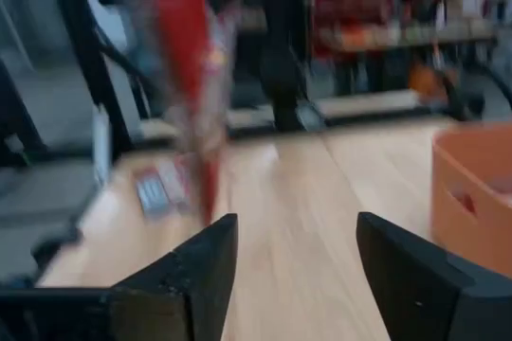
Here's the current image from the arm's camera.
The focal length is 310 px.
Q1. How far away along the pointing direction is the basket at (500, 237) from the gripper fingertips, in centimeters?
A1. about 11.6 cm

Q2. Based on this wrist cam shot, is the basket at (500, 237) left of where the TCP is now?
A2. no

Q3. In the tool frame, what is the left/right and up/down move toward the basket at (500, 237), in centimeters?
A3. right 17.8 cm; down 8.0 cm

